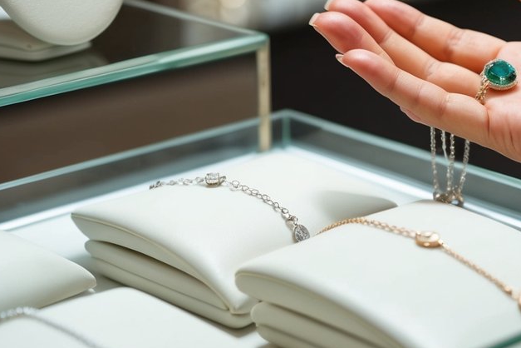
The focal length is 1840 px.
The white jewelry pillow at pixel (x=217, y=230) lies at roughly 0.838 metres from the camera.
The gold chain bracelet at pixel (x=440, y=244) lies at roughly 0.790 metres from the camera.
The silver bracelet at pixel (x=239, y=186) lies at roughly 0.885 metres from the camera.
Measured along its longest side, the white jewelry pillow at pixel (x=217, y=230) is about 0.138 metres.
